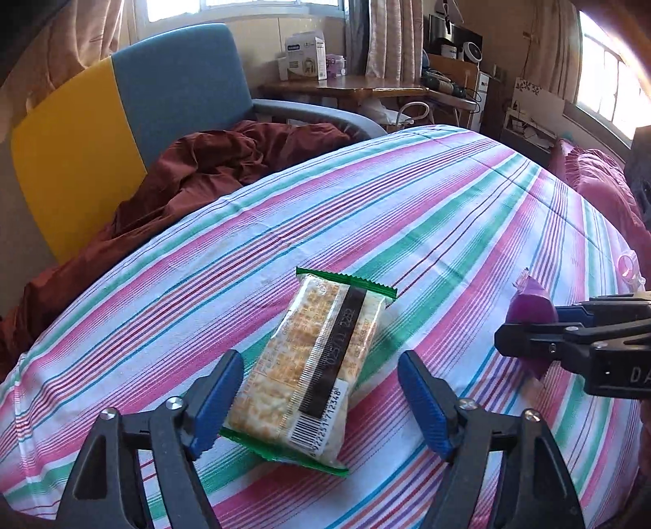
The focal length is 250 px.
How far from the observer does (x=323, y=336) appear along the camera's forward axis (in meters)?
0.11

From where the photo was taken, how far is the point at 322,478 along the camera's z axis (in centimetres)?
9.0

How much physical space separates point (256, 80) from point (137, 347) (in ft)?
3.74

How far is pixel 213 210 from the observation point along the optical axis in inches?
8.75

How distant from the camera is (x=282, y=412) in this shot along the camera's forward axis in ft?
0.29

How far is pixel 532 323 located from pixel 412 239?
114 mm

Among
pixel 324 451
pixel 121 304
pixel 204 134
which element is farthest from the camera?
pixel 204 134

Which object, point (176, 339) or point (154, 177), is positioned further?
point (154, 177)

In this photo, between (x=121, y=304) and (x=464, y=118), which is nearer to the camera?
(x=121, y=304)

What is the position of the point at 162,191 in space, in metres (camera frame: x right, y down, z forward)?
(-0.221, -0.131, 0.283)

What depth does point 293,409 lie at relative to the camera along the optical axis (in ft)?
0.30

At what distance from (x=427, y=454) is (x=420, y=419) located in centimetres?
3.5

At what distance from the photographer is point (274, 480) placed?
0.09m

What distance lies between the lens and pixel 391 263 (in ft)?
0.56

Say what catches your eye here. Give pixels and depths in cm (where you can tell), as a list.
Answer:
- dark red cloth (228,162): 36.5 cm
- wooden desk (366,81)
- armchair (162,89)
- striped bedspread (407,212): 20.7 cm
- pink pillow (601,191)
- clear cracker packet (317,366)

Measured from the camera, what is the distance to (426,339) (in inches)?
5.22

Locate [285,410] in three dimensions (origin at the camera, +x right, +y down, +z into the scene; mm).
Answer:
(-14, 50, 90)

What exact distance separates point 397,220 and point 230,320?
152 millimetres
